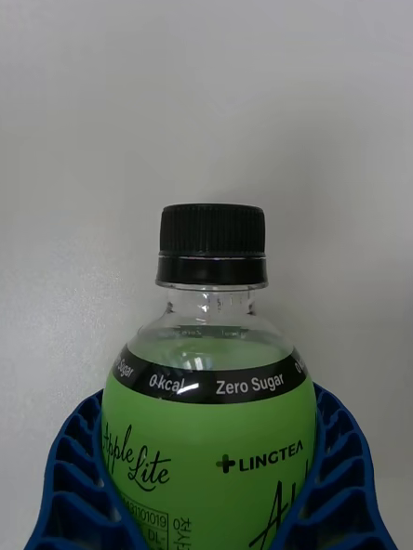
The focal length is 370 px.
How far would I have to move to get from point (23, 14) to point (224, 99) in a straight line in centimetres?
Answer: 8.8cm
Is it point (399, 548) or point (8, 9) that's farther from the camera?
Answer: point (399, 548)
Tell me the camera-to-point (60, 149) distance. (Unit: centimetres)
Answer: 15.0cm
